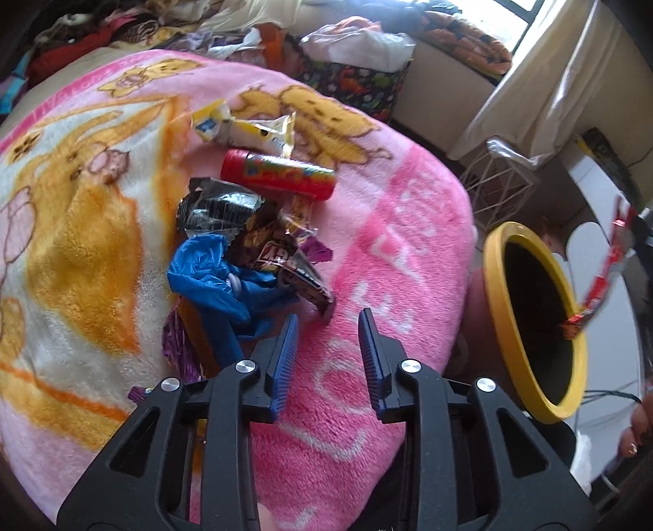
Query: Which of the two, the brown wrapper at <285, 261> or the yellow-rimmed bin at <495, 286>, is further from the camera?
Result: The yellow-rimmed bin.
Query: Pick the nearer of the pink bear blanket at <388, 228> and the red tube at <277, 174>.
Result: The red tube.
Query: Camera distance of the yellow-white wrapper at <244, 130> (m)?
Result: About 0.206 m.
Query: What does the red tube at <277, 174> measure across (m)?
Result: About 0.032 m.
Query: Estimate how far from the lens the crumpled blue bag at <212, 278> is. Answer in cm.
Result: About 11.3 cm.
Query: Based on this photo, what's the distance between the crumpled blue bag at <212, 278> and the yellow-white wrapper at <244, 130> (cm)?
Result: About 16.1 cm.
